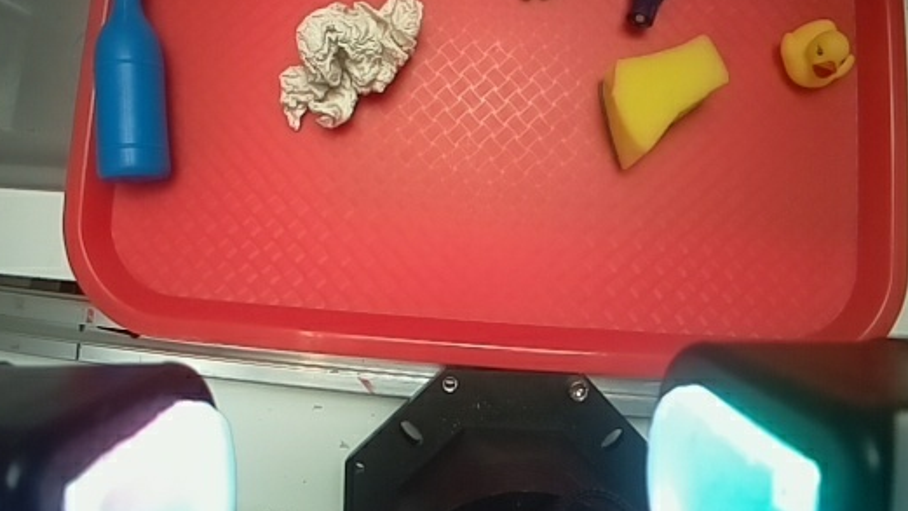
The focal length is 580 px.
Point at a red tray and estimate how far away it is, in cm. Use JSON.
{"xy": [469, 253], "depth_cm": 28.6}
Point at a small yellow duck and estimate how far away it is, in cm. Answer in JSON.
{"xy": [816, 56], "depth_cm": 26.7}
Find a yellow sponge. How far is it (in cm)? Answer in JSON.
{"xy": [659, 96], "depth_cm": 26.2}
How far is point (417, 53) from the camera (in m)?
0.295
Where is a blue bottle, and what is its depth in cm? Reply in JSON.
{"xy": [131, 93], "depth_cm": 27.3}
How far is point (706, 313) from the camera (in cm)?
27.9
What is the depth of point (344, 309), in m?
0.286
